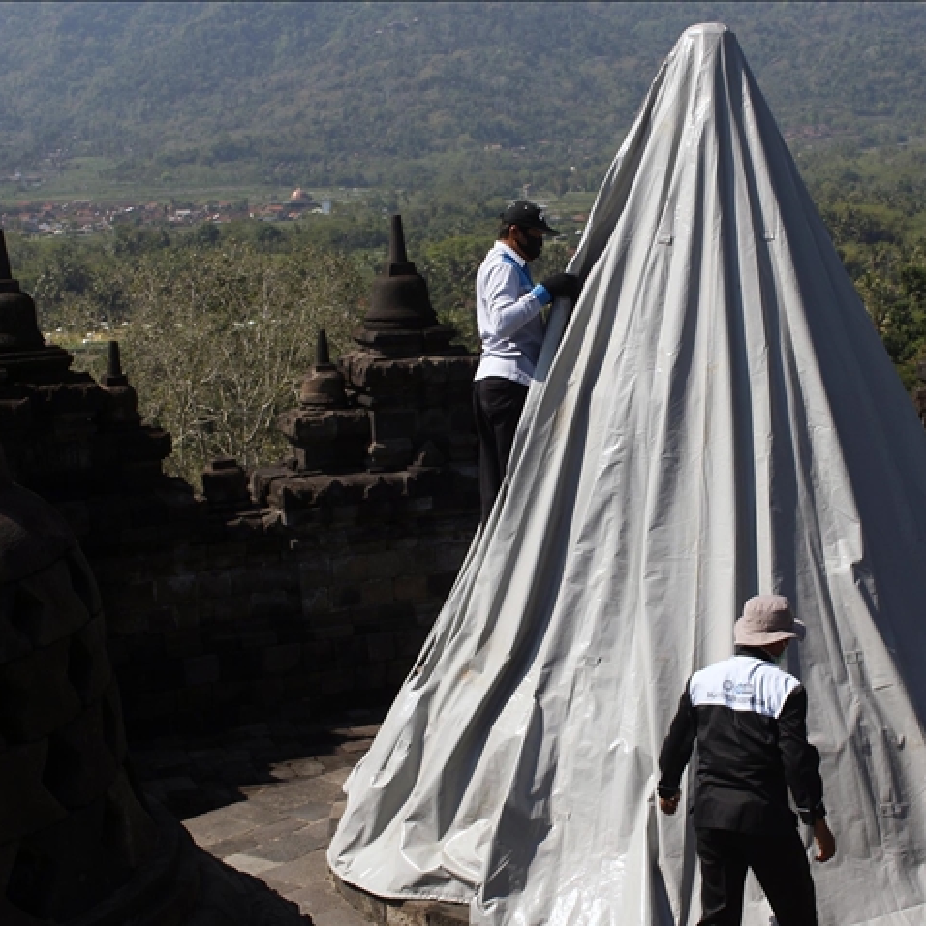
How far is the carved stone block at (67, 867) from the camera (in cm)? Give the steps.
Edge pixels: (7, 893), (122, 829)
Physical span ≈ 24.8 cm
Span in the image = √((122 − 7)² + (893 − 829)²) = 132 px
Focal length ≈ 1690 px
Distance = focal length × physical span ÷ span in the image = 1690 × 24.8 ÷ 132 = 317.5 cm
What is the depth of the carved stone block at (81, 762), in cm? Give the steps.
Edge pixels: (82, 711), (81, 807)
Physical span ≈ 18.3 cm
Span in the image = √((82 − 81)² + (807 − 711)²) = 96 px
Distance = focal length × physical span ÷ span in the image = 1690 × 18.3 ÷ 96 = 322.2 cm
